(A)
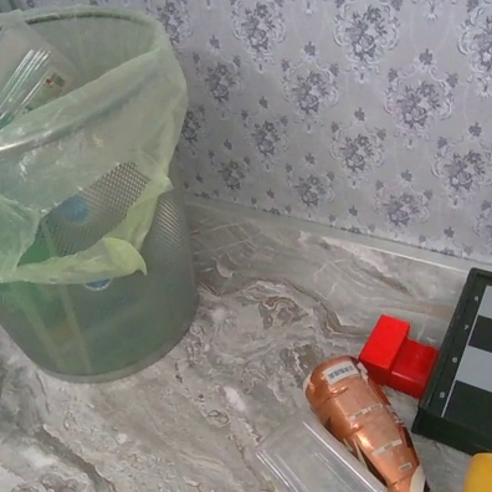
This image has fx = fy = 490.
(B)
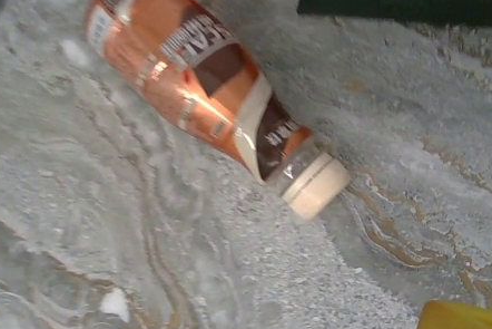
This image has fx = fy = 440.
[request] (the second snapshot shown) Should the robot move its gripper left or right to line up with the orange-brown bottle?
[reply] left
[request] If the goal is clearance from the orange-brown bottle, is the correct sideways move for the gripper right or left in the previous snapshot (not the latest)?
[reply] left
